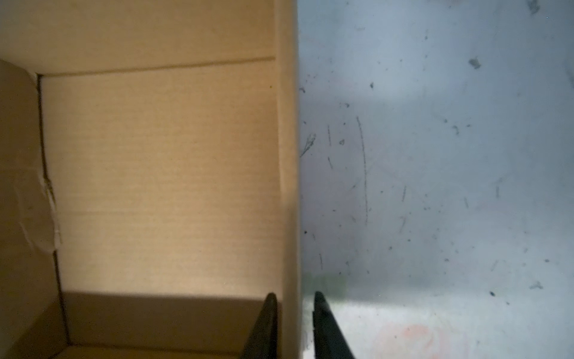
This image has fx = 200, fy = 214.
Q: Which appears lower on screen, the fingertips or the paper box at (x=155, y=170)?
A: the fingertips
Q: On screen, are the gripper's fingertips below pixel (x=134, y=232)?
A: yes
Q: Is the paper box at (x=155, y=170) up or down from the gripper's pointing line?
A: up
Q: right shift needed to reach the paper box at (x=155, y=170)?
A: no
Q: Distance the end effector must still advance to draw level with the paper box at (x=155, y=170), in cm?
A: 4.0cm
